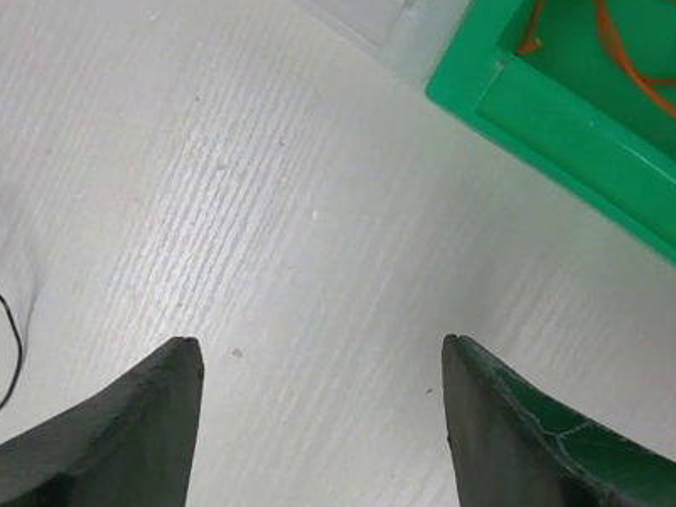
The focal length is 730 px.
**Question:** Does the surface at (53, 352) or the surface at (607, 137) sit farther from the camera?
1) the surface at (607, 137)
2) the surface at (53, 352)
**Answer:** 2

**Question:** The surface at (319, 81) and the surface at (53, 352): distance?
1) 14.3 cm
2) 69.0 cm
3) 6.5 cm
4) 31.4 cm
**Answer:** 1

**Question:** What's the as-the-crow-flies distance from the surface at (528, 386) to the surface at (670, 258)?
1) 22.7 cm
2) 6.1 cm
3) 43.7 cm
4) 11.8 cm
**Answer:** 4

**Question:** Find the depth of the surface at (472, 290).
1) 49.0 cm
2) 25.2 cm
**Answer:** 2

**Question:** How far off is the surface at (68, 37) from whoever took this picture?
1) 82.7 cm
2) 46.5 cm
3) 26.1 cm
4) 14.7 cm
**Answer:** 3

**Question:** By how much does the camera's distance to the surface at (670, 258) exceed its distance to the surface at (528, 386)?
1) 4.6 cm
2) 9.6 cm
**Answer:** 2

